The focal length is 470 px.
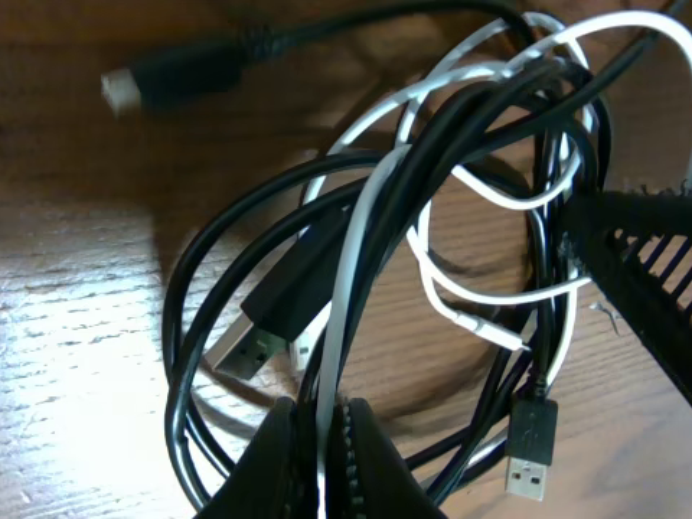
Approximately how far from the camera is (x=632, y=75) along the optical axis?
15.5cm

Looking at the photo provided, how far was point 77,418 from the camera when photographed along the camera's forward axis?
0.389ft

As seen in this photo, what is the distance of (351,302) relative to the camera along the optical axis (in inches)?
3.67

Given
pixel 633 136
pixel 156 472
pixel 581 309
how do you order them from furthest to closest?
1. pixel 581 309
2. pixel 633 136
3. pixel 156 472

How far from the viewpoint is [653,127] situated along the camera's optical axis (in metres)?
0.168

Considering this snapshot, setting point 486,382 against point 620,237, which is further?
point 486,382

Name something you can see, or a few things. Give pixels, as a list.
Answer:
- cables (355, 260)

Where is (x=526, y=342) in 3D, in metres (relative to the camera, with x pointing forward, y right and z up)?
(0.180, 0.068, -0.031)

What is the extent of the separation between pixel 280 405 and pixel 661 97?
165mm

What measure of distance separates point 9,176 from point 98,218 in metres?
0.019

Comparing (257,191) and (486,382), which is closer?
(257,191)

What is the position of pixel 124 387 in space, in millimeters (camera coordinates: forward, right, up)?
(121, -59, -34)

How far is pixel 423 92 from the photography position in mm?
121

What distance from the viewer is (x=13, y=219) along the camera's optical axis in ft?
0.314

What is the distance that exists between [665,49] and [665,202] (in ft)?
0.208

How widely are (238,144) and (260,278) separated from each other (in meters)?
0.036

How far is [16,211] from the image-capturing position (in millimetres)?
95

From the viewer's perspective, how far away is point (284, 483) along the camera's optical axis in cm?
6.3
